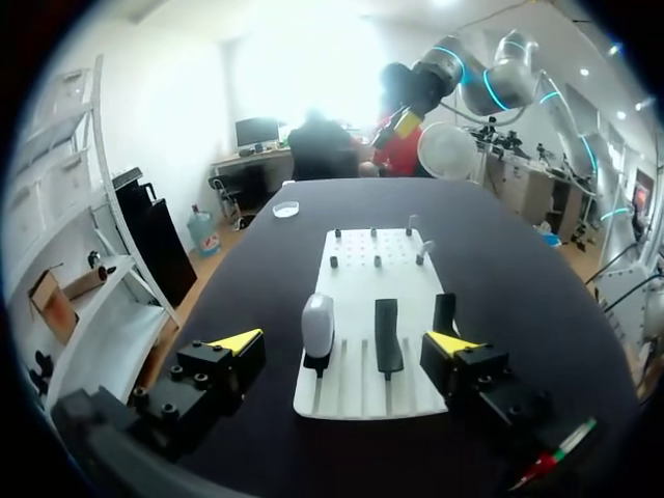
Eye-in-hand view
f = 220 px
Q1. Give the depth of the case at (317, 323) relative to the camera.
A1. The depth is 162 millimeters.

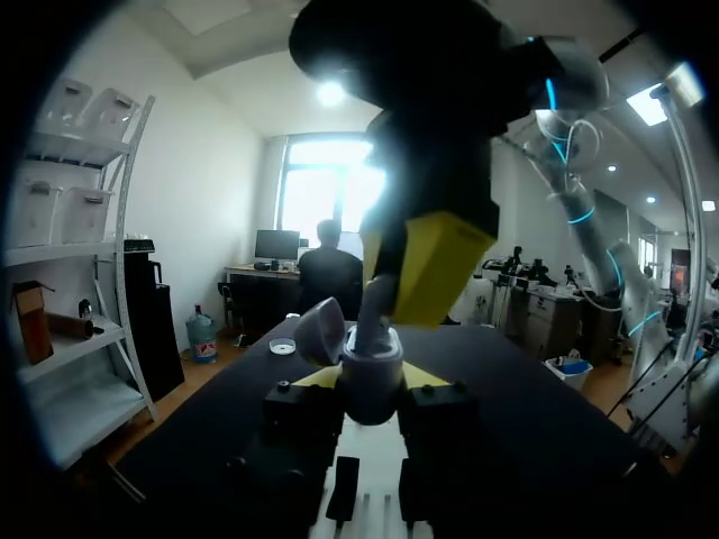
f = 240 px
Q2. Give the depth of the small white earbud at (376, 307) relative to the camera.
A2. The depth is 85 millimeters.

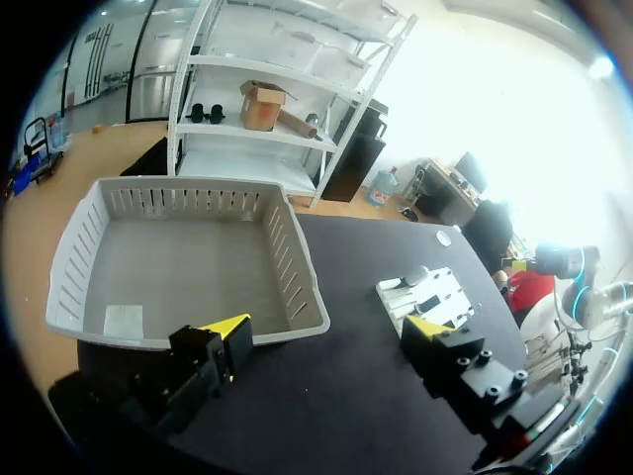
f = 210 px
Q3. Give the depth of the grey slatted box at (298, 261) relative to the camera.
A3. The depth is 252 millimeters.

